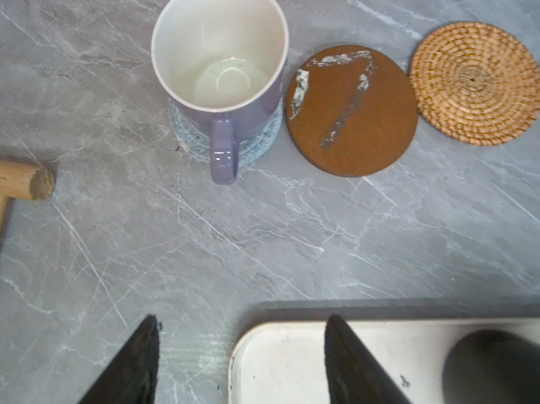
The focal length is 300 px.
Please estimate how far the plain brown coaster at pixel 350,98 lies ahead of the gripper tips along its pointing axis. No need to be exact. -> 19 centimetres.
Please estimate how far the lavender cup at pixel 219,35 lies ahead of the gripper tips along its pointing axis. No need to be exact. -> 19 centimetres.
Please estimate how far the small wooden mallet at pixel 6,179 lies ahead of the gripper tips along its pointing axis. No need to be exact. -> 16 centimetres.
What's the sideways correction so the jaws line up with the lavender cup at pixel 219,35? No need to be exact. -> Left: 2 centimetres.
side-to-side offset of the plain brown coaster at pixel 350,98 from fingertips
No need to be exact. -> Right: 9 centimetres.
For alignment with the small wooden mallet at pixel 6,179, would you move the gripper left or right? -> Left.
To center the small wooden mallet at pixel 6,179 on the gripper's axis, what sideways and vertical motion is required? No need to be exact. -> Left: 20 centimetres, down: 4 centimetres.
